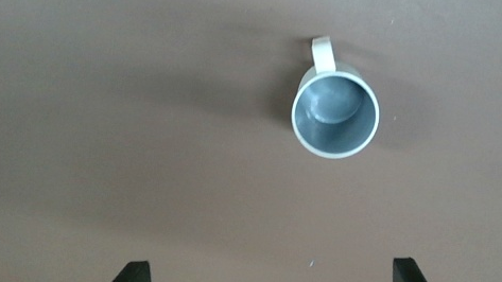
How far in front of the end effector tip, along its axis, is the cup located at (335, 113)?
about 0.319 m
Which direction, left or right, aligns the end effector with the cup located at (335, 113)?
right
